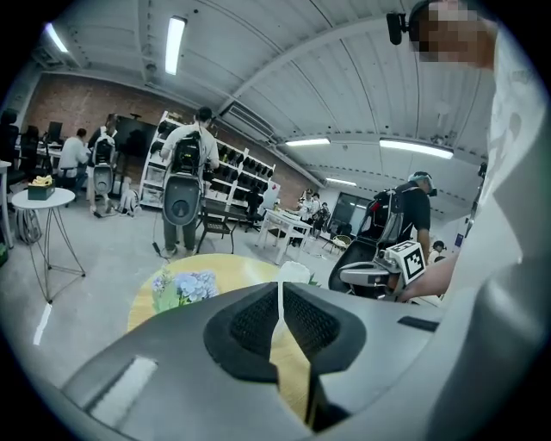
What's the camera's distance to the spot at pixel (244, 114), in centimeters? 242.9 cm
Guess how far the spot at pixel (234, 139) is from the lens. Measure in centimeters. 318.8 cm
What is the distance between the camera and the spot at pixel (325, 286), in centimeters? 199.0 cm
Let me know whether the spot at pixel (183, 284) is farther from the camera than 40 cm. No
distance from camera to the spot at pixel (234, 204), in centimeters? 338.8 cm
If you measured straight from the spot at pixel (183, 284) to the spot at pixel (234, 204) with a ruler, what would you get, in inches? 131.8 in
